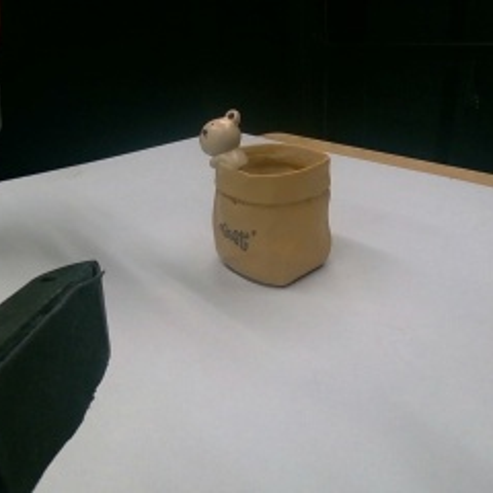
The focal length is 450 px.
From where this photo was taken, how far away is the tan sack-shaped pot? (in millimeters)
279
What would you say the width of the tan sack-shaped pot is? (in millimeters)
76
